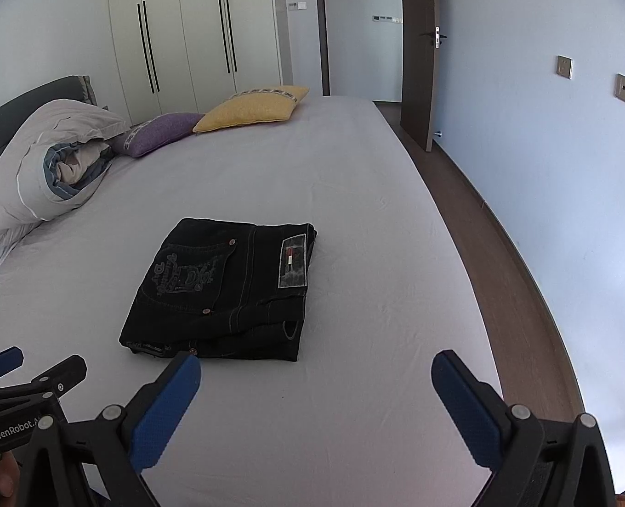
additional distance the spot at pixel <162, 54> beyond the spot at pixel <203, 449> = 1413 mm
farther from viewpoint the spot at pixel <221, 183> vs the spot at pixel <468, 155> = The spot at pixel <468, 155>
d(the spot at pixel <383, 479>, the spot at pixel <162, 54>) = 2725 mm
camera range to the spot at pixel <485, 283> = 1105 mm
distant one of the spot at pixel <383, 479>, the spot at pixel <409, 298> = The spot at pixel <409, 298>
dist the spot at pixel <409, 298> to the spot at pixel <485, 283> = 977 mm
